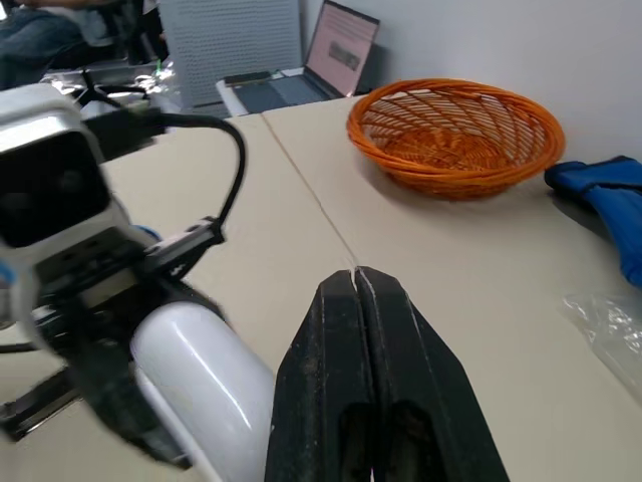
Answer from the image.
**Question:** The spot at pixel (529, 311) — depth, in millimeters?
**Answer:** Looks like 406 mm.

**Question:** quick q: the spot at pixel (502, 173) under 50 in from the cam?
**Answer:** Yes

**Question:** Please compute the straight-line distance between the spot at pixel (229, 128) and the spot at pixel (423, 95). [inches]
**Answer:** Straight line: 20.6 in.

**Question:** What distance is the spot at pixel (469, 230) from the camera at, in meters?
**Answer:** About 0.499 m from the camera.

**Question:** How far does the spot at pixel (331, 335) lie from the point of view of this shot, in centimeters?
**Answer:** It's about 6.7 cm away.

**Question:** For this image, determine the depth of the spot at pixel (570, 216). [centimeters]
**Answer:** Looks like 52.3 cm.

